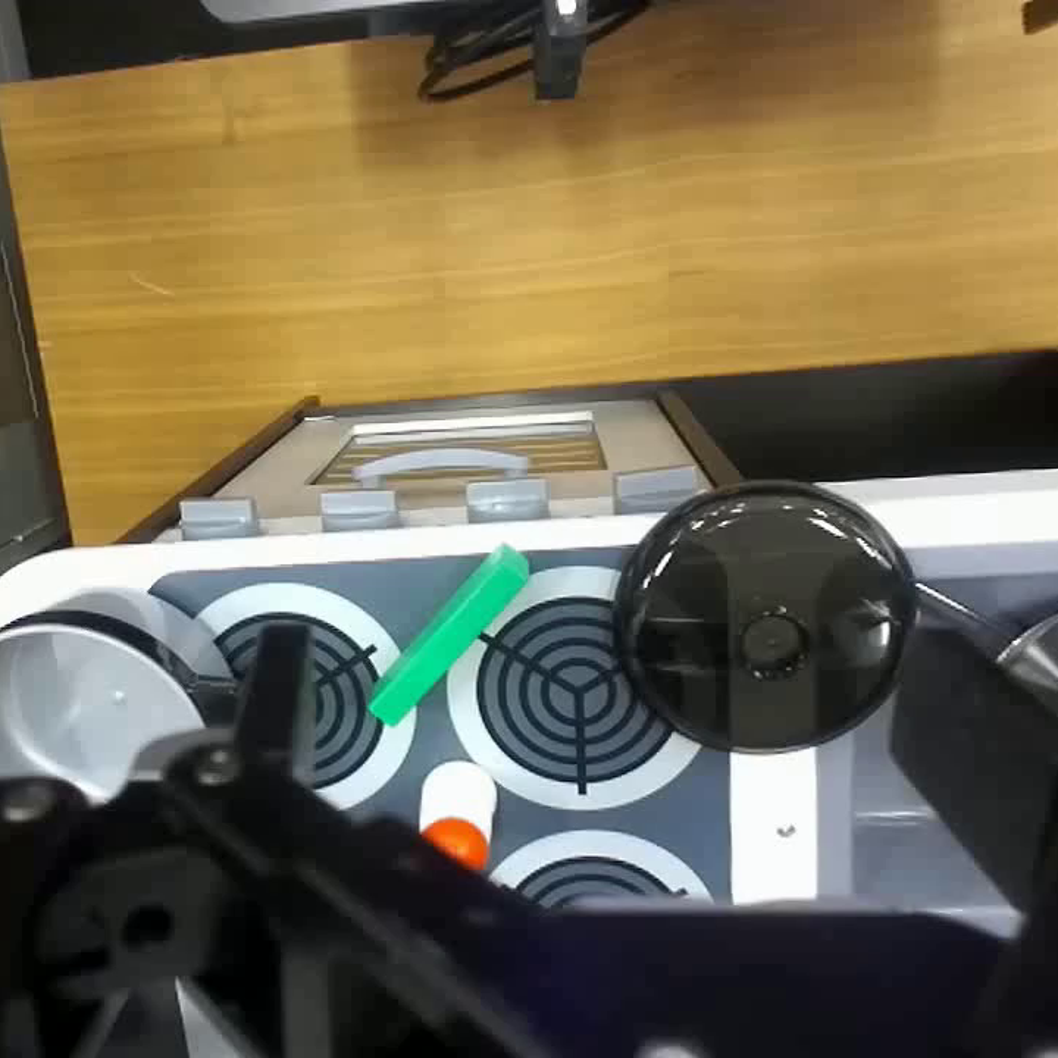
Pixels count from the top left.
### The black lid width? No need to be exact.
~119 millimetres

### For this image, determine the depth of the burner at 557,725. No need to be exact.
~489 millimetres

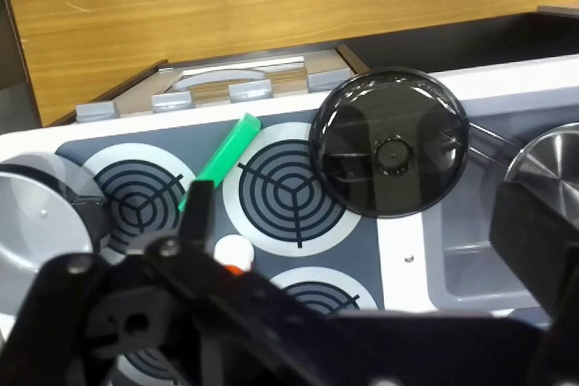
### For this image, determine the depth of the metal saucepan at 20,213. No need to be exact.
~443 millimetres

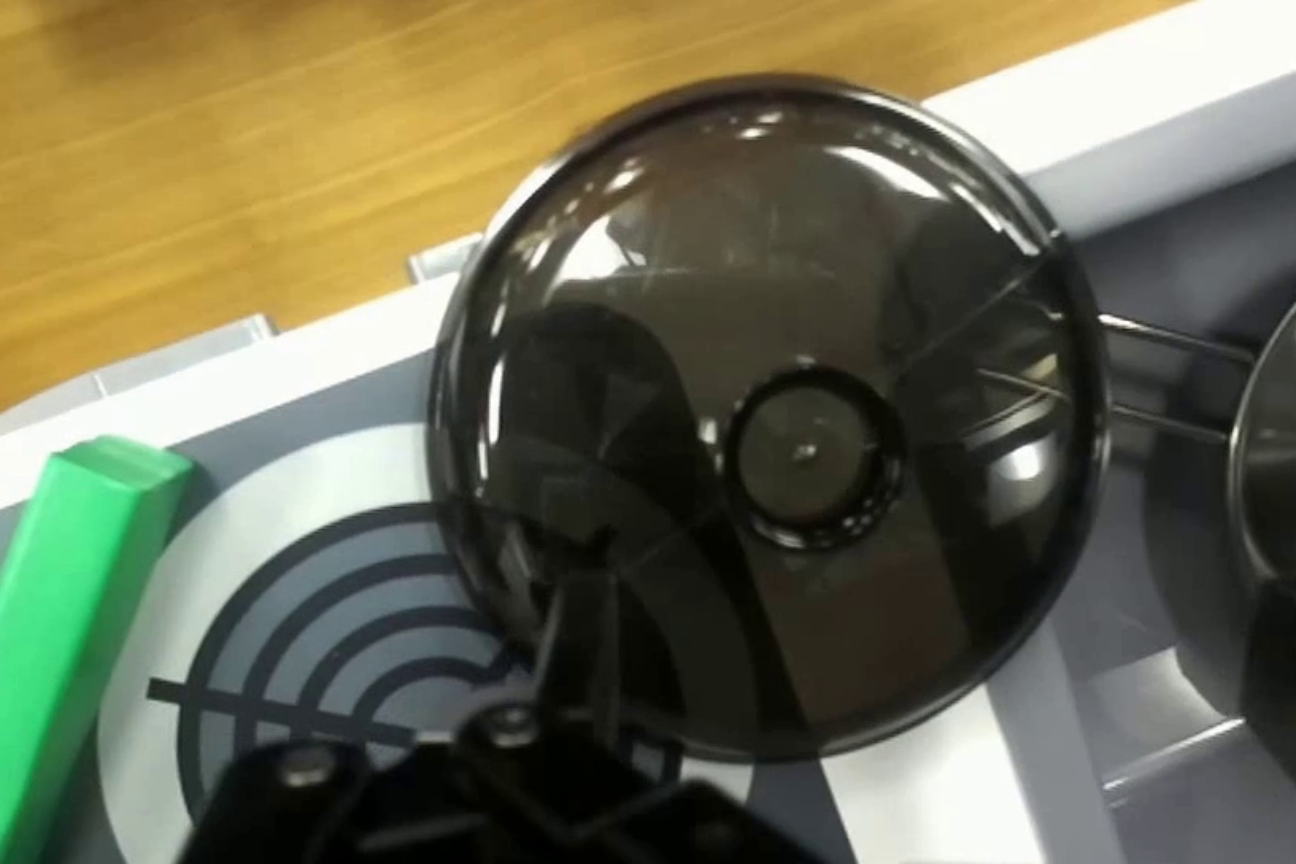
### For this image, determine the depth of the green block. No need to be exact.
~173 millimetres

